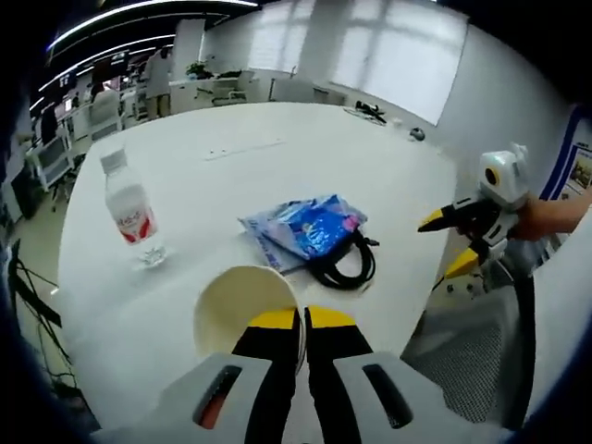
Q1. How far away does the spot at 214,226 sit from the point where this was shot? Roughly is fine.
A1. ~31 centimeters.

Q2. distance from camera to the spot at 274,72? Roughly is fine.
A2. ~289 centimeters.

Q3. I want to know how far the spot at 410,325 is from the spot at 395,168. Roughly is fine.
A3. ~59 centimeters.

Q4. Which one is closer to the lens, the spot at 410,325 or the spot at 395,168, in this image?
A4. The spot at 410,325.

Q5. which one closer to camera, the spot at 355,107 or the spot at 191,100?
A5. The spot at 355,107.

